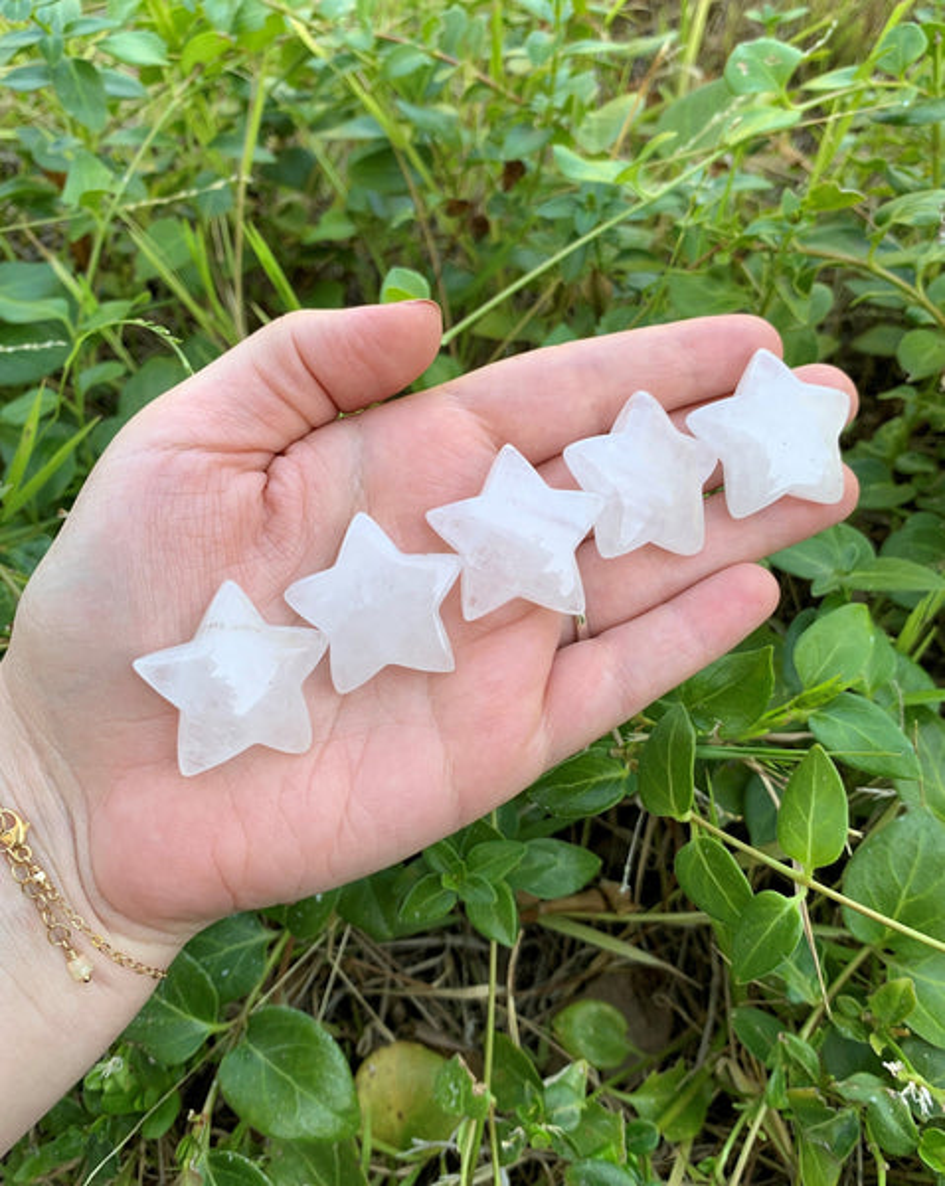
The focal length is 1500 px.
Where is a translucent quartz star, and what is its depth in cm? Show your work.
Pixel: (236, 682)
Endpoints: (178, 763), (285, 627)
Span in pixels = sqrt((285 - 178)^2 + (763 - 627)^2) = 173 px
Actual span: about 3.6 cm
Distance from the camera = focal length * actual span / span in pixels = 1500 * 3.6 / 173 = 31.2 cm
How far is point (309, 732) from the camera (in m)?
0.316
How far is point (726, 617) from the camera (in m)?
0.322
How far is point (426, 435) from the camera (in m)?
0.333
